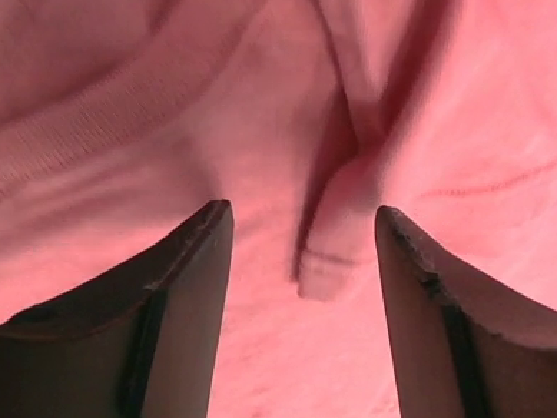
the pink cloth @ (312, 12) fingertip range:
2.1 inches
